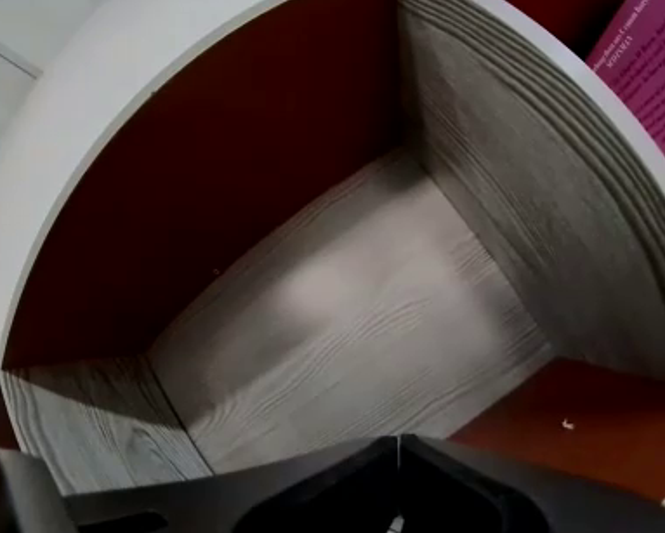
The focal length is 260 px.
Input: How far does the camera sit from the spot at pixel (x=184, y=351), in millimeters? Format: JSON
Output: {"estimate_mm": 212}
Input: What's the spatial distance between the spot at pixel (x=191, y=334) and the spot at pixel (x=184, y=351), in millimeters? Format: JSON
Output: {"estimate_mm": 17}
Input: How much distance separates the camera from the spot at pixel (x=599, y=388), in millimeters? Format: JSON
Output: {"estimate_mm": 79}
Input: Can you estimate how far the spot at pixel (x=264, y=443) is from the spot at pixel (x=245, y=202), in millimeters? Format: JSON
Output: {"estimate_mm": 175}
